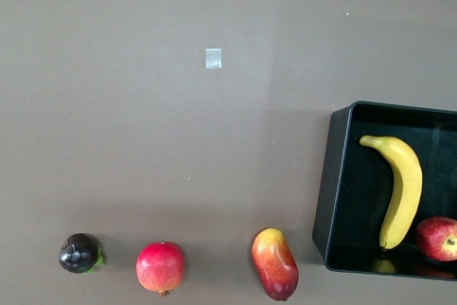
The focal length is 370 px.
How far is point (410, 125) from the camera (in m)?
0.587
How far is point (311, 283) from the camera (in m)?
0.634
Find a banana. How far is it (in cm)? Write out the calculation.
Location: (400, 155)
Endpoints: (386, 137), (405, 233)
Size in the image = sqrt((405 - 386)**2 + (233 - 137)**2) = 98 px
True size ~ 15.7 cm
Depth = focal length * true size / size in the image = 370 * 15.7 / 98 = 59.3 cm
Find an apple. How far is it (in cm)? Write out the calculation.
Location: (443, 240)
Endpoints: (442, 216), (442, 260)
Size in the image = 260 - 216 = 44 px
True size ~ 7.0 cm
Depth = focal length * true size / size in the image = 370 * 7.0 / 44 = 58.9 cm
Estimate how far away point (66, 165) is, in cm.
58.9
